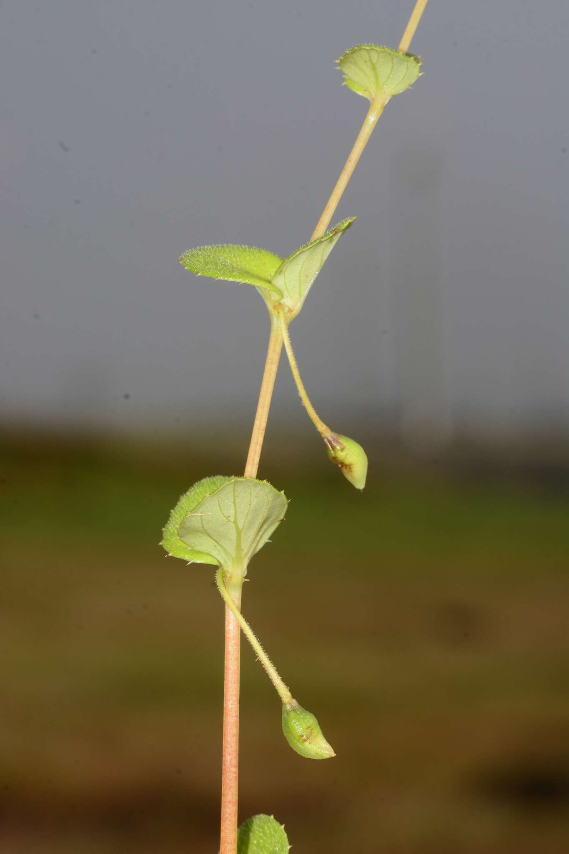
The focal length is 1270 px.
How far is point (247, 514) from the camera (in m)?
0.118
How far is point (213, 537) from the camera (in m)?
0.120
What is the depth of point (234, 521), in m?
0.119
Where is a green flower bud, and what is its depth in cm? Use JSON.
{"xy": [304, 732], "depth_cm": 11.0}
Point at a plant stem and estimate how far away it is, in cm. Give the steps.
Location: (249, 472)
Endpoints: (225, 849), (422, 0)
Apparent span = sqrt((422 - 225)^2 + (849 - 0)^2) = 872 px
True span ≈ 8.1 cm
Depth = focal length * true span / apparent span = 1270 * 8.1 / 872 = 11.8 cm
